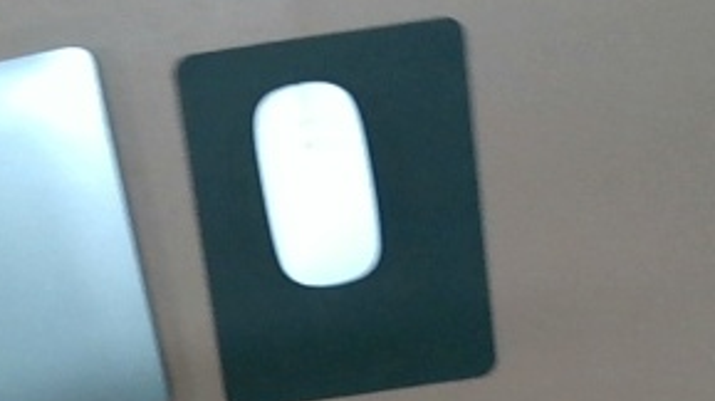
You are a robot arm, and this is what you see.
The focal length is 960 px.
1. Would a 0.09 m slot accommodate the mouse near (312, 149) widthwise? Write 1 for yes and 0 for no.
1
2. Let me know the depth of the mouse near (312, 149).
It's 0.543 m away.
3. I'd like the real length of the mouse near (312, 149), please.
That's around 0.116 m.
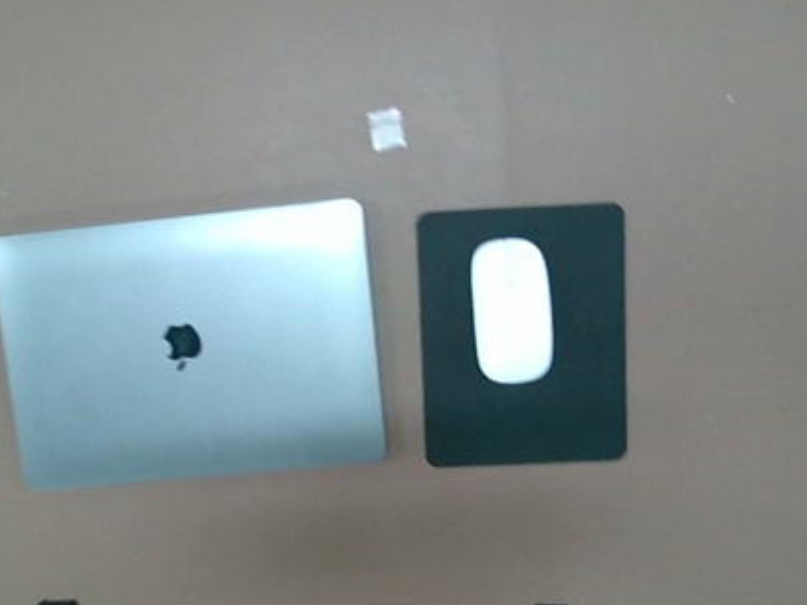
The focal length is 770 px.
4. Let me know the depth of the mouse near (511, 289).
It's 0.608 m away.
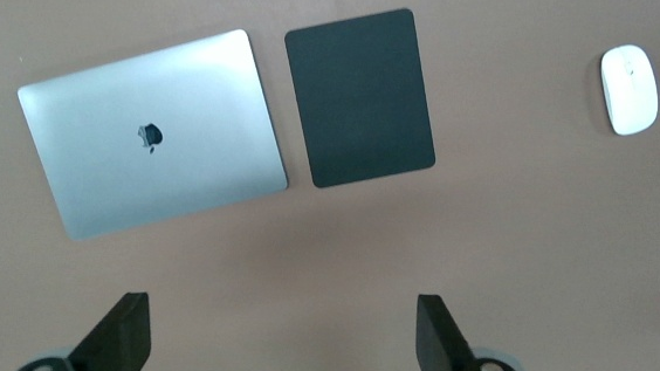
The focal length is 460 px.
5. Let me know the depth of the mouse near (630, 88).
It's 0.557 m away.
